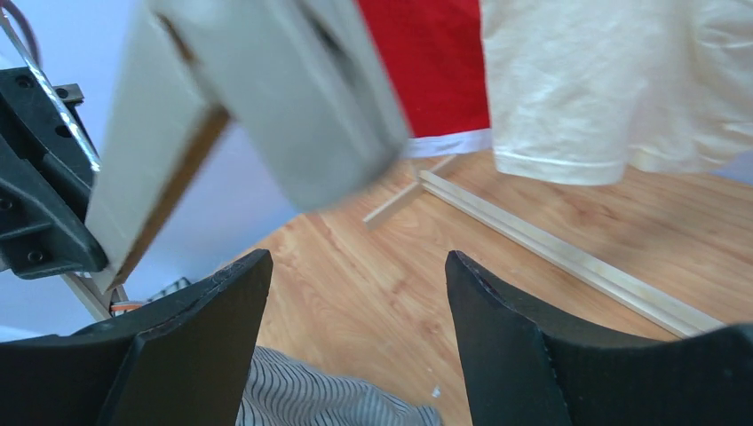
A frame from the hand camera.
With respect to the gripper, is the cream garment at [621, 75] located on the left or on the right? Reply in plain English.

To reach the cream garment, the hand has to go right.

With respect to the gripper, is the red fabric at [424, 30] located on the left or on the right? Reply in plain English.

To reach the red fabric, the hand has to go right.

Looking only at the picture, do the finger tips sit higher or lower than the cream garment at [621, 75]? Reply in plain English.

In the picture, the finger tips appear lower than the cream garment at [621, 75].

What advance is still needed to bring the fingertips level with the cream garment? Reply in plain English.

Ignoring sideways offset, the cream garment is ahead of the fingertips along the gripper's pointing direction by 4.9 inches.

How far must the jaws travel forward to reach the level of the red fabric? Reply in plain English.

The approach-axis offset between the TCP and the red fabric is 8.3 inches.

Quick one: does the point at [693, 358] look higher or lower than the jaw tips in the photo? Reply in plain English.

In the photo, the point at [693, 358] appears lower than the jaw tips.

